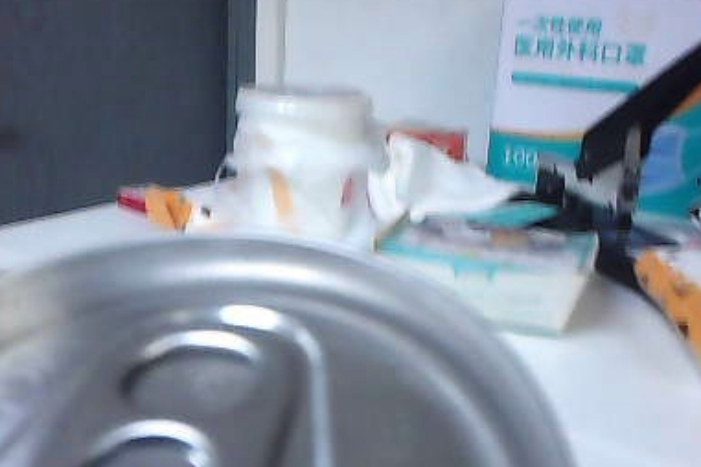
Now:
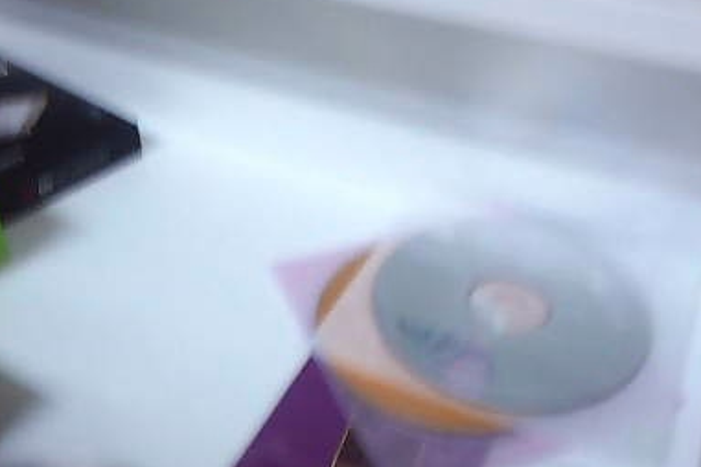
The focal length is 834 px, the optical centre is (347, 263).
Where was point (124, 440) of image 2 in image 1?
out of view
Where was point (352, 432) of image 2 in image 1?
out of view
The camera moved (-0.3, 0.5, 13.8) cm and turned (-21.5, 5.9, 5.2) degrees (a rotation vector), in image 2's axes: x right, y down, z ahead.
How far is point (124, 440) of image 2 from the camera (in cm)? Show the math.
Match in image 1: out of view, so can't triangulate
Depth: about 32.0 cm
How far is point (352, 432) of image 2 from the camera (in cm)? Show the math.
Match in image 1: out of view, so can't triangulate
Depth: about 32.3 cm
